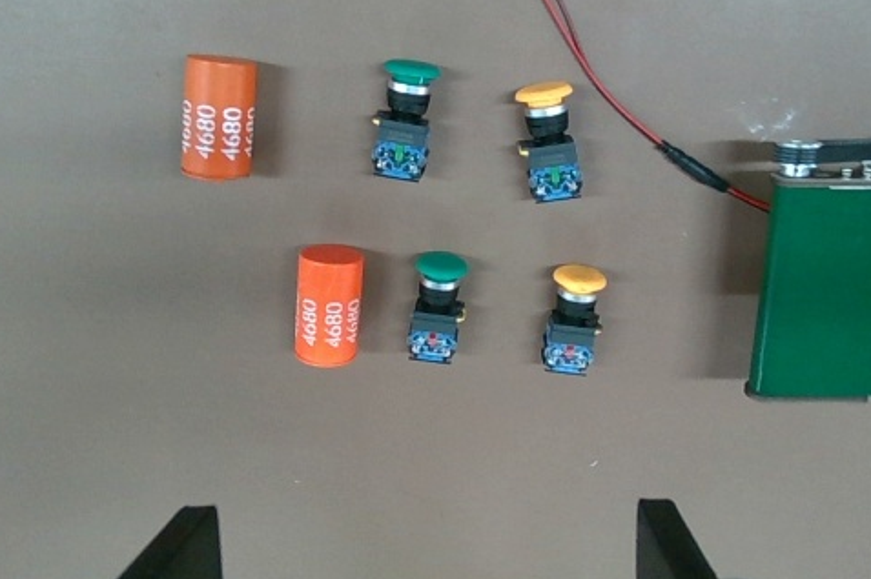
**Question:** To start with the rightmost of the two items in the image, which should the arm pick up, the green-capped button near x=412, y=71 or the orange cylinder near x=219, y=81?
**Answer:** The green-capped button

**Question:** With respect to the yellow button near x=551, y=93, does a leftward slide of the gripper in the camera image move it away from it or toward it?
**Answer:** Away from it

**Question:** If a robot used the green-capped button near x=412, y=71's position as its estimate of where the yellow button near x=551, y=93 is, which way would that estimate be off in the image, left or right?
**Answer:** Left

